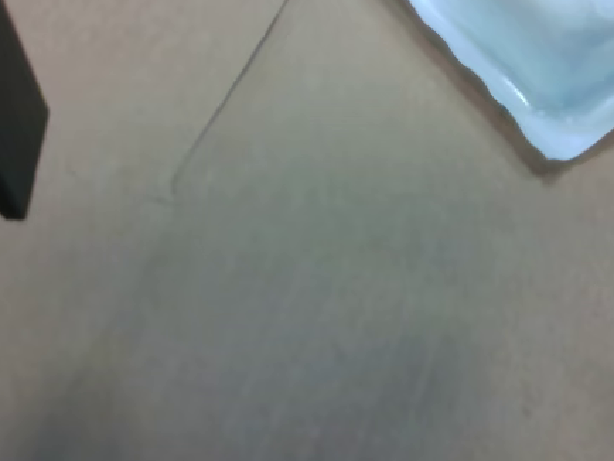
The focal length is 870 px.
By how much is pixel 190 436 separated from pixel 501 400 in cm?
4.9

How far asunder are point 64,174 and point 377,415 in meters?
0.076

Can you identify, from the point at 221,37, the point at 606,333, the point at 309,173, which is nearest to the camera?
the point at 606,333

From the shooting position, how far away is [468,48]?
0.592 feet

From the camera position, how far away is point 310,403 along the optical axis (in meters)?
0.140

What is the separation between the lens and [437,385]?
5.57 inches

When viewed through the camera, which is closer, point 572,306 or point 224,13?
point 572,306

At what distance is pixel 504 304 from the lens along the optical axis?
150mm

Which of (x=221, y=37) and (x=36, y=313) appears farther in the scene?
(x=221, y=37)

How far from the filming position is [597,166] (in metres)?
0.168

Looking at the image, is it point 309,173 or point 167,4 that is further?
point 167,4

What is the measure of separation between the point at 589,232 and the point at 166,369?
7.9 centimetres

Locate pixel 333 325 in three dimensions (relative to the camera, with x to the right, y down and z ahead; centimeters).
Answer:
(0.4, 1.6, 14.8)

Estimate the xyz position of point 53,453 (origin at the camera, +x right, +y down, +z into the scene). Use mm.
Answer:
(-39, 34, 136)

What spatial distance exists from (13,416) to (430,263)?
74 millimetres

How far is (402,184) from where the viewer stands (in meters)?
0.166

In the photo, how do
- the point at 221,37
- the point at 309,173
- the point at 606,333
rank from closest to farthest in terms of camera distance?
the point at 606,333 < the point at 309,173 < the point at 221,37

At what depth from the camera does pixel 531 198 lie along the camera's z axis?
163 mm

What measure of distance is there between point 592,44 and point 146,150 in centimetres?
8.7

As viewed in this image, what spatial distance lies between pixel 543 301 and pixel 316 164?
0.050 meters

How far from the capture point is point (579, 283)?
0.501 feet

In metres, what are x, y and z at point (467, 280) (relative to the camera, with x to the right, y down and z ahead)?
(0.028, 0.009, 0.153)

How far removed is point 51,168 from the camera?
0.169 metres
